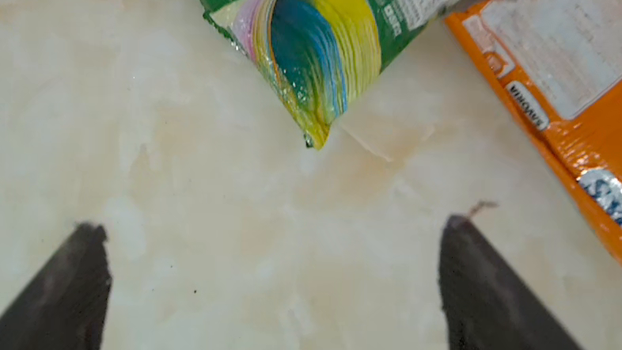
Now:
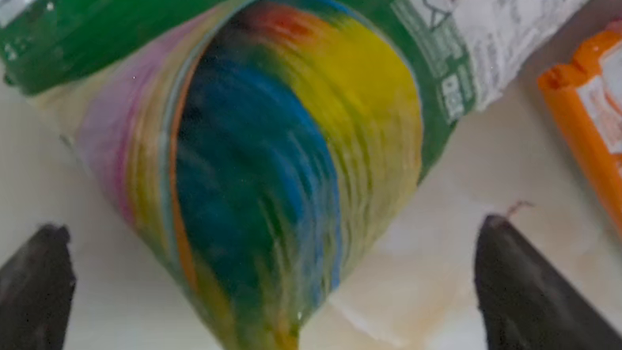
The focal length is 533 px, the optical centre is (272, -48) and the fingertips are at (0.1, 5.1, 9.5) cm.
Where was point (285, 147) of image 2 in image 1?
[313, 29]
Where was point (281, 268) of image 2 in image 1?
[315, 79]
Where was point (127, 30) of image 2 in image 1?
out of view
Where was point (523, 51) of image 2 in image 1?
[432, 1]
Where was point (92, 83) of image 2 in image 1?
[238, 4]
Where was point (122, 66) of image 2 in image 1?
out of view
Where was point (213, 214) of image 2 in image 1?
[286, 54]
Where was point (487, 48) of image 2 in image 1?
out of view
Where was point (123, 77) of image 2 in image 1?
[249, 1]
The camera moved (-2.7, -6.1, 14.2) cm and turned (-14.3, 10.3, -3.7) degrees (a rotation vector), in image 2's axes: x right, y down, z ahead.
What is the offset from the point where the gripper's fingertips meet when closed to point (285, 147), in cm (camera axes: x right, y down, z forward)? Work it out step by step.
Same point in image 1: (313, 29)
Lens distortion: small
With the camera's turn undone = (313, 29) rotated by (14.3, -10.3, 3.7) degrees = (216, -106)
Parallax in y = -106 - 147 = -253 px
Pixels from centre = -106 - (-48) = -58 px
Depth = (focal length · move down - pixels from centre · move ahead) / parallax = (533 · (-6.1) - (-58) · 14.2) / (-253) = (-3251.3 - (-823.6)) / (-253) = -2427.7 / (-253) = 9.6 cm
Right of the camera ≈ 0.2 cm
Down from the camera ≈ 3.3 cm
From the fingertips = (right, down, depth) - fingertips = (0.2, 3.3, 9.6) - (0.1, 5.1, 9.5) = (0.1, -1.8, 0.1) cm
Between the fingers? maybe
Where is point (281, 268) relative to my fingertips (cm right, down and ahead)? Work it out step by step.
Same point in image 1: (315, 79)
Lens distortion: small
With the camera's turn undone = (315, 79) rotated by (14.3, -10.3, 3.7) degrees = (215, -57)
Parallax in y = -57 - 268 = -325 px
Pixels from centre = -57 - (-48) = -9 px
Depth = (focal length · move down - pixels from centre · move ahead) / parallax = (533 · (-6.1) - (-9) · 14.2) / (-325) = (-3251.3 - (-127.8)) / (-325) = -3123.5 / (-325) = 9.6 cm
Right of the camera ≈ 0.2 cm
Down from the camera ≈ 5.3 cm
From the fingertips = (right, down, depth) - fingertips = (0.2, 5.3, 9.6) - (0.1, 5.1, 9.5) = (0.1, 0.2, 0.1) cm
Between the fingers? yes
